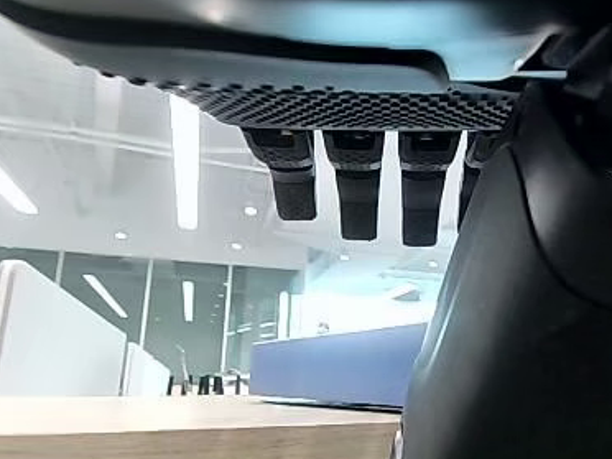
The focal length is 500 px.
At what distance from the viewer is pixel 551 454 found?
0.06 m

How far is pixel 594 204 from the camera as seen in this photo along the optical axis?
47mm

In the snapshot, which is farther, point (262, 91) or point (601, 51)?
point (262, 91)

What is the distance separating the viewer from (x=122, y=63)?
69mm

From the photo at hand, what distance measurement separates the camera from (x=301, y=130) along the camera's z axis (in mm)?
124

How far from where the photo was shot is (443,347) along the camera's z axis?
0.07 metres

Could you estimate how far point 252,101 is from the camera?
88mm

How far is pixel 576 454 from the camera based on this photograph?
61 mm

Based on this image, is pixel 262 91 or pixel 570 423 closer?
pixel 570 423

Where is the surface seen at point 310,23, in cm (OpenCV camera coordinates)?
(0.1, -2.3, 5.6)

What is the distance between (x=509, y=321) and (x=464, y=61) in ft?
0.11

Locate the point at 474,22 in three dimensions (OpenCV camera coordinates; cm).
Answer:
(1.8, -2.2, 5.0)

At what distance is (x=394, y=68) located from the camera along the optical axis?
6.1 cm

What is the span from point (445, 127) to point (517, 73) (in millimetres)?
32

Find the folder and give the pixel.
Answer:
(334, 366)

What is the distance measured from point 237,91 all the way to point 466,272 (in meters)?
0.05
